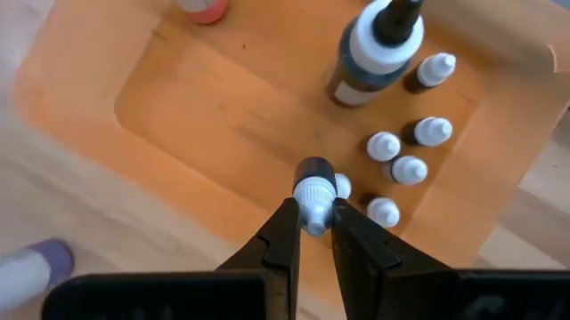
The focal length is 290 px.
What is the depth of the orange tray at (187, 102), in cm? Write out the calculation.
Physical size ~ 37.7 cm
Opposite edges: (45, 132), (549, 132)
Size in the image = 549 - 45 = 504 px
Depth = focal length * physical size / size in the image = 290 * 37.7 / 504 = 21.7 cm
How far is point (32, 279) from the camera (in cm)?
18.4
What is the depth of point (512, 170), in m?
0.210
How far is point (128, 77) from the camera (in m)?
0.216
